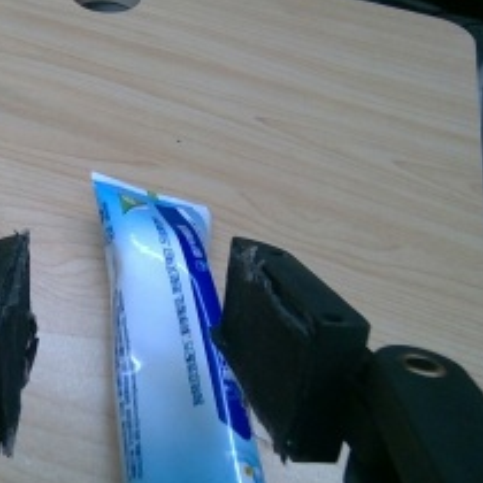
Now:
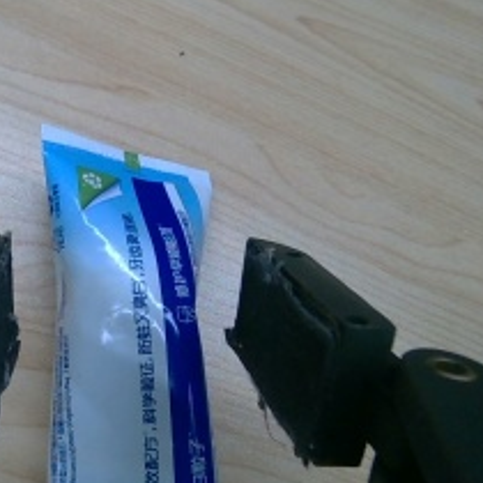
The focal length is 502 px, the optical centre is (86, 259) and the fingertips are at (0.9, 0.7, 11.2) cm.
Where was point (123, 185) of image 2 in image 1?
[149, 206]
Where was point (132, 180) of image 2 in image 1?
[155, 205]
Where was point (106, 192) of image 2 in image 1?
[139, 206]
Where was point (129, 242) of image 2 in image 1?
[160, 235]
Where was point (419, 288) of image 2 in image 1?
[375, 278]
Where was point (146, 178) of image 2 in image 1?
[164, 205]
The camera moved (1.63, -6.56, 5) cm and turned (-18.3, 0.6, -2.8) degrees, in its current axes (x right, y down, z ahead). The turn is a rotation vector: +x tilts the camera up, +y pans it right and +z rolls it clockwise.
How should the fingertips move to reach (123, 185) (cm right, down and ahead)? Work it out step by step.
Match in image 1: (149, 206)
Lens distortion: small
Corrected for the turn = (149, 206) rotated by (18.3, -0.6, 2.8) degrees = (156, 36)
Disparity in y = 36 - 185 = -149 px
Pixels from centre = 36 - 259 = -223 px
Depth = (focal length * move down - pixels from centre * move ahead) / disparity = (502 * (-6.56) - (-223) * 5) / (-149) = (-3293.12 - (-1115)) / (-149) = -2178.12 / (-149) = 14.6 cm
Right of the camera = (x - centre x) * depth / focal length = (123 - 86) * 14.6 / 502 = 1.1 cm
Down from the camera = (y - centre y) * depth / focal length = (185 - 259) * 14.6 / 502 = -2.2 cm
Offset = (right, down, depth) - fingertips = (1.1, -2.2, 14.6) - (0.9, 0.7, 11.2) = (0.2, -2.9, 3.4) cm
Between the fingers? no
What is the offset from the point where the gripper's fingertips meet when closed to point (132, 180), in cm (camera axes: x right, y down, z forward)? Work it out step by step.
Match in image 1: (155, 205)
Lens distortion: small
Corrected for the turn = (155, 205) rotated by (18.3, -0.6, 2.8) degrees = (163, 35)
Disparity in y = 35 - 180 = -145 px
Pixels from centre = 35 - 259 = -224 px
Depth = (focal length * move down - pixels from centre * move ahead) / disparity = (502 * (-6.56) - (-224) * 5) / (-145) = (-3293.12 - (-1120)) / (-145) = -2173.12 / (-145) = 15.0 cm
Right of the camera = (x - centre x) * depth / focal length = (132 - 86) * 15.0 / 502 = 1.4 cm
Down from the camera = (y - centre y) * depth / focal length = (180 - 259) * 15.0 / 502 = -2.4 cm
Offset = (right, down, depth) - fingertips = (1.4, -2.4, 15.0) - (0.9, 0.7, 11.2) = (0.5, -3.1, 3.8) cm
Between the fingers? no
